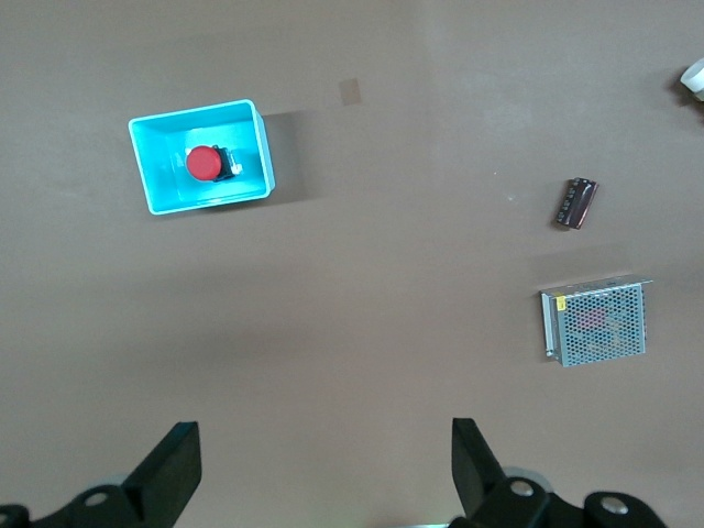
Is there a power supply in view? Yes
Point to the cyan box. Don't guess: give 'missing' if it isn't shown. column 265, row 164
Please verify whether the lens is less than 100 centimetres from the point at column 288, row 127. Yes
What's the straight distance from the point at column 385, row 384 over to the point at column 282, row 232 in centimetres? 26 centimetres
